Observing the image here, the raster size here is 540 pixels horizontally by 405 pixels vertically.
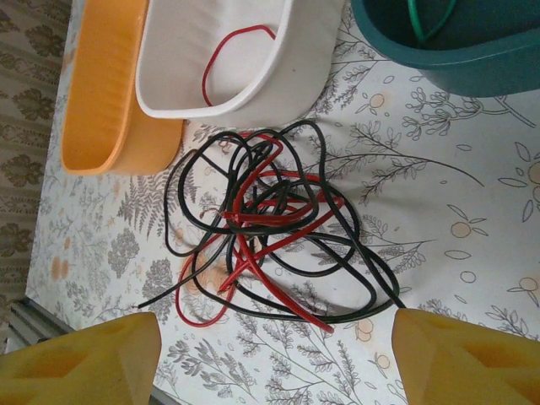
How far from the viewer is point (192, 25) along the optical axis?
0.293m

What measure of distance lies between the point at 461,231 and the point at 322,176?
7.8cm

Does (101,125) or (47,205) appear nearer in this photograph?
(101,125)

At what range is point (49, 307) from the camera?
0.515 meters

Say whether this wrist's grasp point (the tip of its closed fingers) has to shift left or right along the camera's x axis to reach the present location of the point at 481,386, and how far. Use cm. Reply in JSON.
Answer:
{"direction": "right", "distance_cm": 3.5}

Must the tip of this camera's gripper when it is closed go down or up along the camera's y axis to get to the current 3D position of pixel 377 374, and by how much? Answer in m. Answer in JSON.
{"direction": "down", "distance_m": 0.058}

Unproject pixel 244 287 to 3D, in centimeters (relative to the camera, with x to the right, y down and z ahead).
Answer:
(-2.1, 6.4, 25.0)

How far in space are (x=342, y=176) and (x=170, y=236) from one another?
190 mm

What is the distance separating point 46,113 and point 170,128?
0.561m

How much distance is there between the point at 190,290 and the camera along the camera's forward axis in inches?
11.50

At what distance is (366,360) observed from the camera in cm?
18.3

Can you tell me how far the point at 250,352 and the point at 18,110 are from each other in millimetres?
720

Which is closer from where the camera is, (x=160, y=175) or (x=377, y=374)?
(x=377, y=374)

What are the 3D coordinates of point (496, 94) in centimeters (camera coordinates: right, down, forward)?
(10.4, -5.0, 15.1)

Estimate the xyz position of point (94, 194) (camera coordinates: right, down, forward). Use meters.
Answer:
(-0.248, -0.011, 0.456)

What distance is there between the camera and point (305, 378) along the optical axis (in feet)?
0.676

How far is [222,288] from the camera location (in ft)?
0.812

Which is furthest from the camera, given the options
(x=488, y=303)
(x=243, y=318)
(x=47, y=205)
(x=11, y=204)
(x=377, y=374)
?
(x=11, y=204)

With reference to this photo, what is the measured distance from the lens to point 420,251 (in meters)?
0.172

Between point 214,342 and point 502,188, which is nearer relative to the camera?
point 502,188

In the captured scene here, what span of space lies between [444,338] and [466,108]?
0.453 feet

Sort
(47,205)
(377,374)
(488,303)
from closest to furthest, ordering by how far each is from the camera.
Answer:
(488,303), (377,374), (47,205)

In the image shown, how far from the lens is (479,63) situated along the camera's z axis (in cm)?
10.8

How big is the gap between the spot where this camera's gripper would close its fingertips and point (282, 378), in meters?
0.149

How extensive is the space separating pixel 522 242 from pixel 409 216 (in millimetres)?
51

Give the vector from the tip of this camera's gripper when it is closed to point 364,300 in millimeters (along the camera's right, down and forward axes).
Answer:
(51, 21, 95)

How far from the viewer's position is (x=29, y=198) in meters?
0.676
